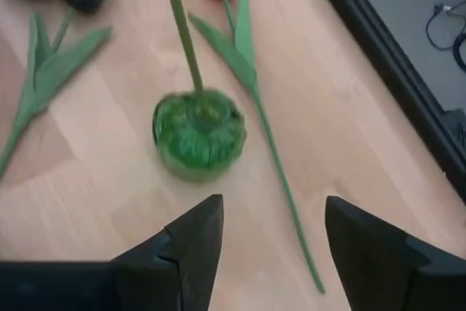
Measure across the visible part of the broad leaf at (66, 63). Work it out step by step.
Actual span ≈ 2.0 cm
Edges: (56, 54), (75, 71)
Span in pixels = √((75 − 56)² + (71 − 54)²) = 25 px
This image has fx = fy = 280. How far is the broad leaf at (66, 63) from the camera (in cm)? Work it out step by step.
Distance from the camera = focal length × actual span ÷ span in pixels = 280 × 2.0 ÷ 25 = 22.4 cm
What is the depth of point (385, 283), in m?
0.07
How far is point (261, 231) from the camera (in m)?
0.23
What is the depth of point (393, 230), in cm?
7.5
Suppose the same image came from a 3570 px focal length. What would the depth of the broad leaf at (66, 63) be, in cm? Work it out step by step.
Distance from the camera = focal length × actual span ÷ span in pixels = 3570 × 2.0 ÷ 25 = 285.6 cm
